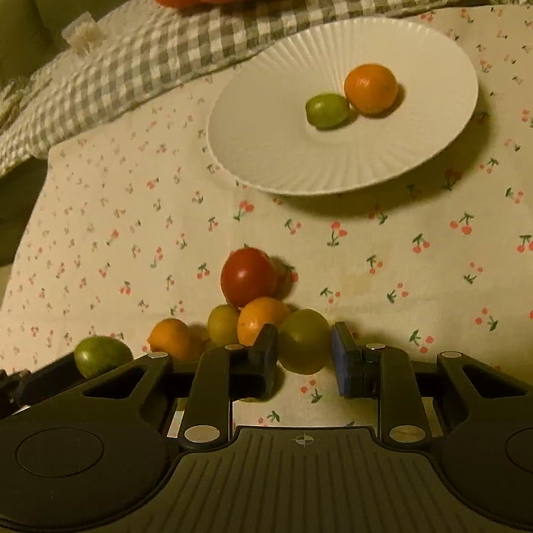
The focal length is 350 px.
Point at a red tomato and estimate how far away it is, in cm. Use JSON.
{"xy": [249, 274], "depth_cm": 20.4}
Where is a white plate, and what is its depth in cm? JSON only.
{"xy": [262, 138], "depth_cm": 26.8}
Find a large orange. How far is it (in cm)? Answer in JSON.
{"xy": [371, 89], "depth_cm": 23.6}
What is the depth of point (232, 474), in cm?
4.7
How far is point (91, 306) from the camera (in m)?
0.277
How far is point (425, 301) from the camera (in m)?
0.188
